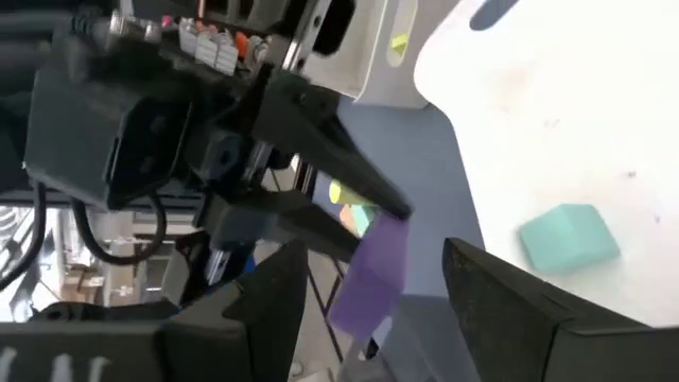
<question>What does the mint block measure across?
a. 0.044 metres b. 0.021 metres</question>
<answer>a.</answer>
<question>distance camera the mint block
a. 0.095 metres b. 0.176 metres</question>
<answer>b.</answer>
